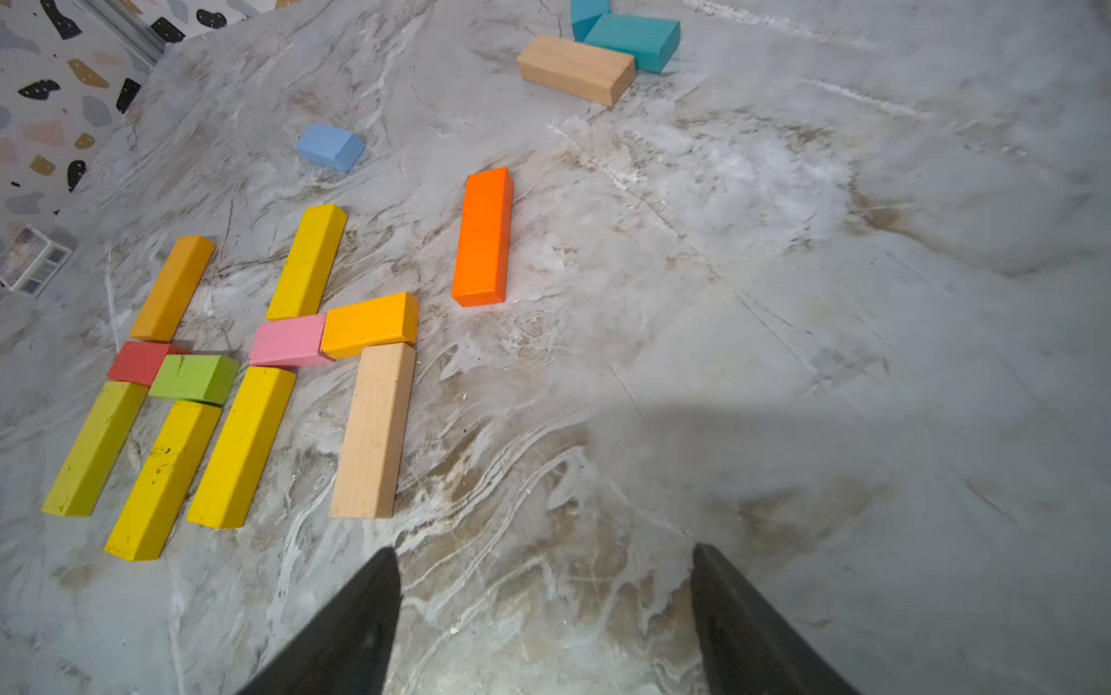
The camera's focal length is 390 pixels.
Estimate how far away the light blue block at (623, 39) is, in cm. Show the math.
Actual span ≈ 6.3 cm
Edge pixels: (589, 33), (676, 48)
Span in pixels = √((676 − 589)² + (48 − 33)²) = 88 px
Distance = focal length × actual span / span in pixels = 390 × 6.3 / 88 = 27.9 cm
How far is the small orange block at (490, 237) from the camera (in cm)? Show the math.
Actual span ≈ 3.2 cm
Edge pixels: (460, 235), (509, 239)
Span in pixels = √((509 − 460)² + (239 − 235)²) = 49 px
Distance = focal length × actual span / span in pixels = 390 × 3.2 / 49 = 25.5 cm
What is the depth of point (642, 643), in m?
0.156
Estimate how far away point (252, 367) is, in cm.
25.8
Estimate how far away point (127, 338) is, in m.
0.340
